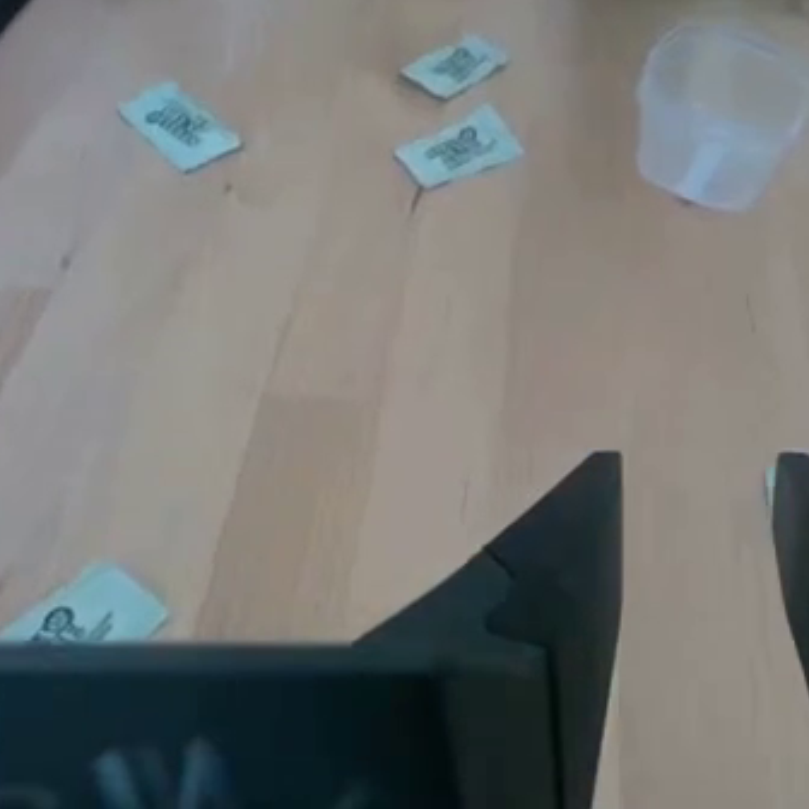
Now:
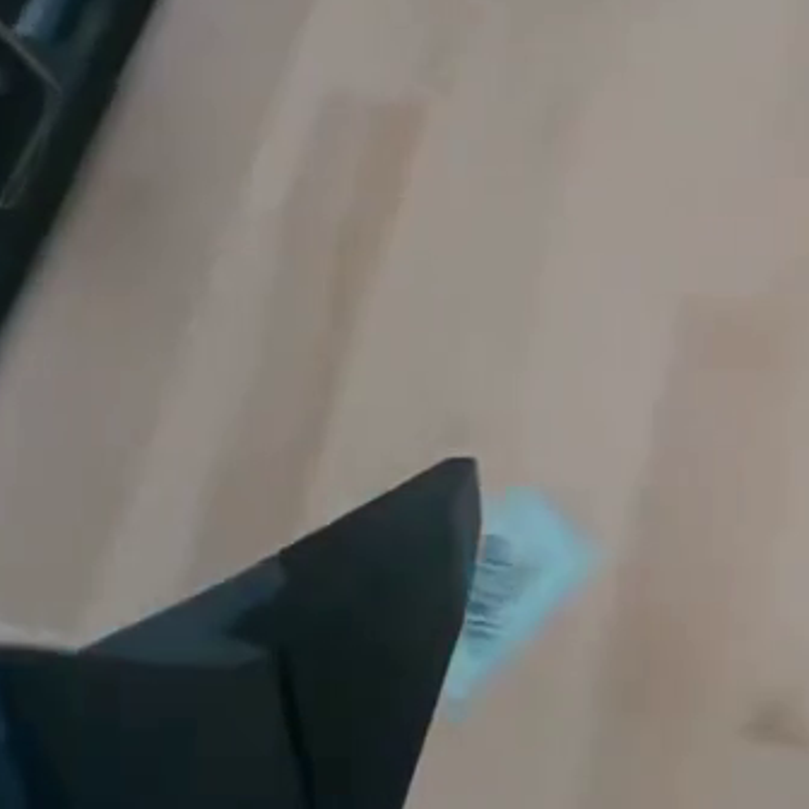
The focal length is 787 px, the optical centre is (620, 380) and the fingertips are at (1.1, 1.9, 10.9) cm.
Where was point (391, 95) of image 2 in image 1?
[23, 284]
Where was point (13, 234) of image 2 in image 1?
out of view
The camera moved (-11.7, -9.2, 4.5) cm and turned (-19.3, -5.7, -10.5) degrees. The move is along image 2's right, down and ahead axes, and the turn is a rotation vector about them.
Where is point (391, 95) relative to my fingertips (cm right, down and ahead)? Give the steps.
In image 1: (23, 284)
Lens distortion: small
With the camera's turn undone = (23, 284) rotated by (19.3, 5.7, 10.5) degrees = (126, -101)
Shift in x = 126 − 391 = -265 px
Pixels from centre = 126 − 620 = -494 px
Depth = (focal length × move right − pixels from centre × move ahead) / shift = (787 × (-11.7) − (-494) × 4.5) / (-265) = (-9207.9 − (-2223)) / (-265) = -6984.9 / (-265) = 26.4 cm
Right of the camera = (x − centre x) × depth / focal length = (391 − 620) × 26.4 / 787 = -7.7 cm
Down from the camera = (y − centre y) × depth / focal length = (95 − 380) × 26.4 / 787 = -9.6 cm
From the fingertips = (right, down, depth) − fingertips = (-7.7, -9.6, 26.4) − (1.1, 1.9, 10.9) = (-8.8, -11.5, 15.5) cm
Between the fingers? no
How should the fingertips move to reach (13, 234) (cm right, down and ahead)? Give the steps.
In image 1: out of view, so can't triangulate
Depth by eye ≈ 21.9 cm
Right of the camera ≈ -17.1 cm
Down from the camera ≈ -4.1 cm
From the fingertips = (right, down, depth) − fingertips = (-17.1, -4.1, 21.9) − (1.1, 1.9, 10.9) = (-18.2, -6.0, 11.0) cm
Between the fingers? no
